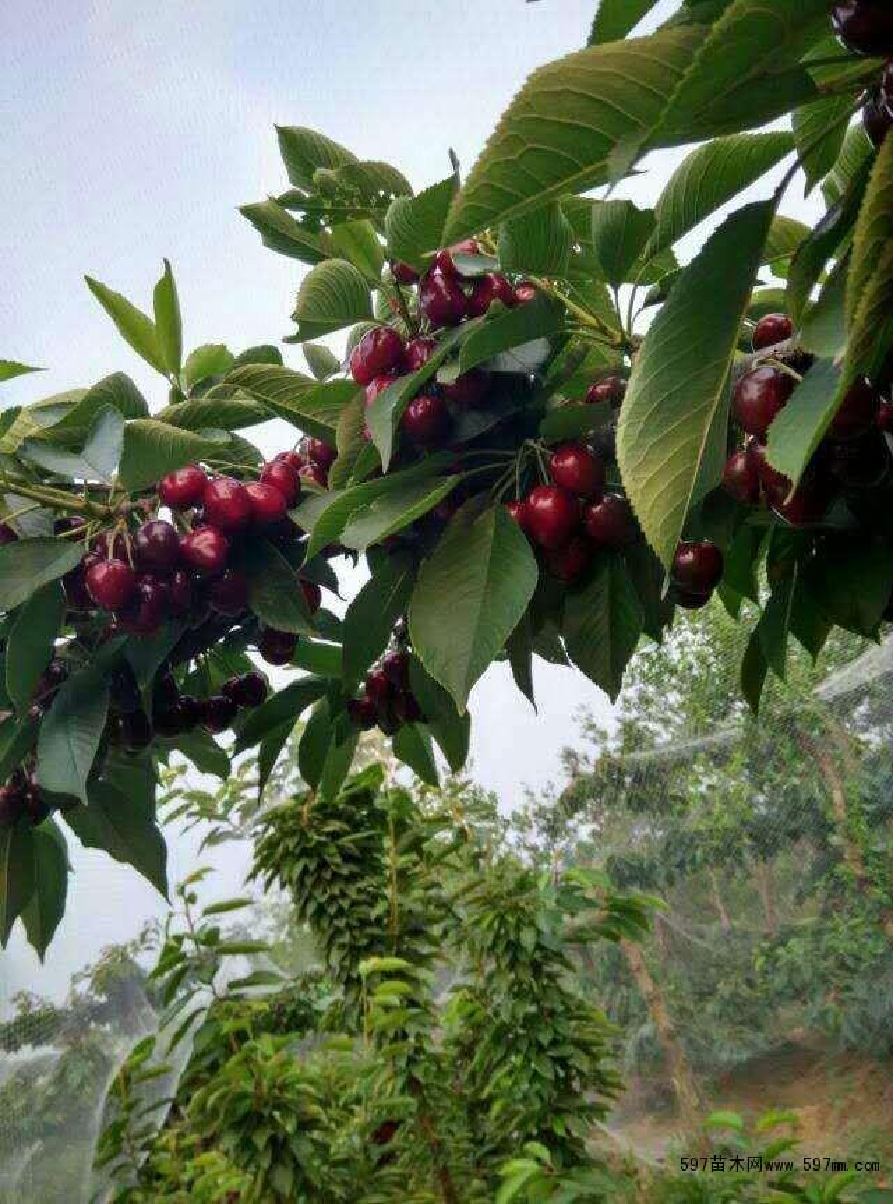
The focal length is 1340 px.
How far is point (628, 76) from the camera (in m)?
0.384
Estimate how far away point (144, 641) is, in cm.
70.5
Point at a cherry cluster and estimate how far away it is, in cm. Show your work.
Pixel: (387, 696)
Edge pixels: (370, 730), (403, 650)
Span in pixels = √((403 − 370)² + (730 − 650)²) = 87 px
Physical span ≈ 5.0 cm
Distance from the camera = focal length × physical span ÷ span in pixels = 1340 × 5.0 ÷ 87 = 77.0 cm
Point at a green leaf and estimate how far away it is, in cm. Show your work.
Pixel: (687, 377)
Edge pixels: (648, 539), (740, 209)
Span in pixels = √((740 − 648)² + (539 − 209)²) = 343 px
Physical span ≈ 11.3 cm
Distance from the camera = focal length × physical span ÷ span in pixels = 1340 × 11.3 ÷ 343 = 44.1 cm
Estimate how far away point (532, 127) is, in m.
0.384
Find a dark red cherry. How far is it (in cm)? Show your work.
Pixel: (761, 398)
Edge pixels: (743, 427), (779, 369)
Span in pixels = √((779 − 743)² + (427 − 369)²) = 68 px
Physical span ≈ 2.5 cm
Distance from the camera = focal length × physical span ÷ span in pixels = 1340 × 2.5 ÷ 68 = 49.3 cm
